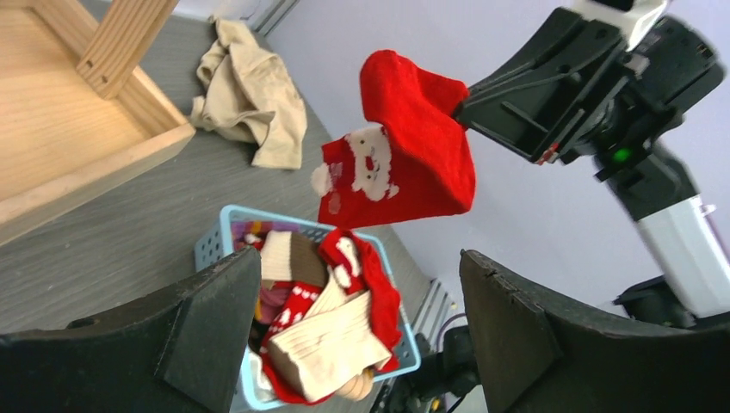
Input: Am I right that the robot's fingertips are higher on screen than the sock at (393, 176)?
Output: No.
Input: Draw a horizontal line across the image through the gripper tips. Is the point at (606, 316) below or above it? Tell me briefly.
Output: The point at (606, 316) appears below the gripper tips in the image.
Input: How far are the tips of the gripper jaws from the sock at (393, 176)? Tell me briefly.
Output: The Euclidean distance from the gripper fingertips to the sock at (393, 176) is 92 mm.
